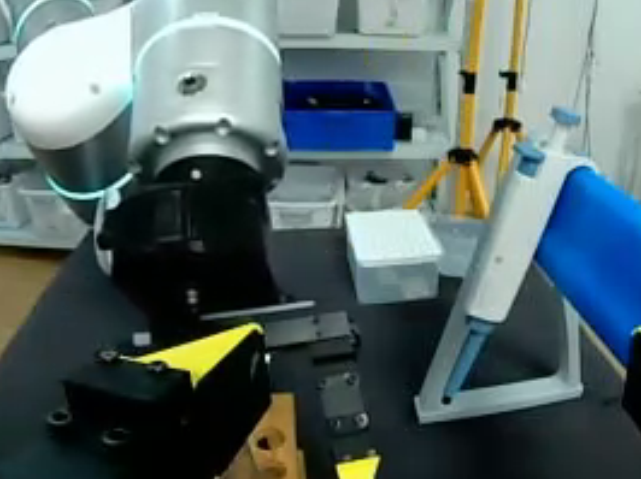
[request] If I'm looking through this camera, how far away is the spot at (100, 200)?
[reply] Close to 36.5 cm.
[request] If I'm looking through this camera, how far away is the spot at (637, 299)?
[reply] Close to 20.3 cm.
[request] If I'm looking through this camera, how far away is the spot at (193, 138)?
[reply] Close to 25.5 cm.
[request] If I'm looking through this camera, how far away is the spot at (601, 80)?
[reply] Close to 230.1 cm.
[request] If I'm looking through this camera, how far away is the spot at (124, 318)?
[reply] Close to 59.9 cm.
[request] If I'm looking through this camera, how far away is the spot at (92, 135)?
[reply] Close to 31.6 cm.
